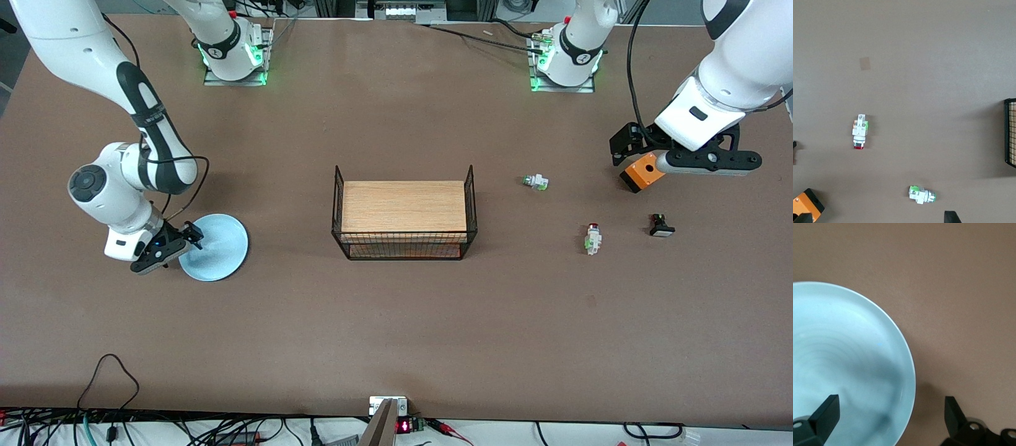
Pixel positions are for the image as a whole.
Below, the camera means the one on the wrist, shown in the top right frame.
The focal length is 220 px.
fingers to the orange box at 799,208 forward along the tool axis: 33.6 cm
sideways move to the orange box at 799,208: Left 21.1 cm
